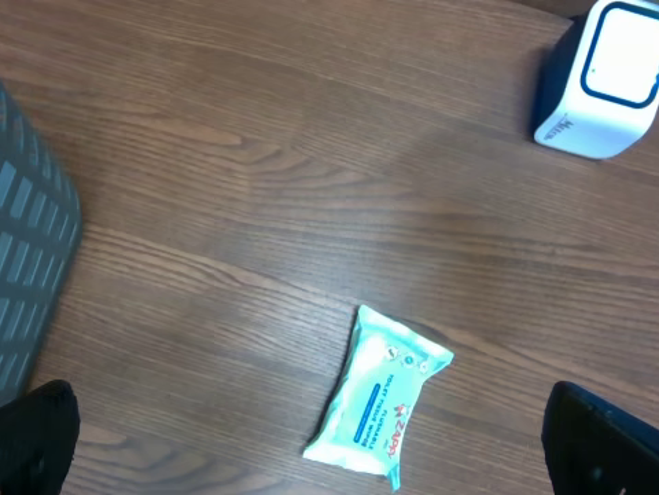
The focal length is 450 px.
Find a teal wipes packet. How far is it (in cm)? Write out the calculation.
Pixel: (394, 358)
Endpoints: (353, 469), (407, 328)
Size in the image = √((407 - 353)² + (469 - 328)²) = 151 px
Physical size ≈ 12.3 cm
Depth = focal length · physical size / size in the image = 450 · 12.3 / 151 = 36.7 cm
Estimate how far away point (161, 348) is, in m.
0.383
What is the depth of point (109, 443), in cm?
36.4
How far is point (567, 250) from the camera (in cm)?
43.6
